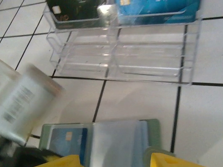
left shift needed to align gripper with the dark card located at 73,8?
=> yes
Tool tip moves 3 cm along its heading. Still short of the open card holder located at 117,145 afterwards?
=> yes
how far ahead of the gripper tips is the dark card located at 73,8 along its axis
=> roughly 17.5 cm
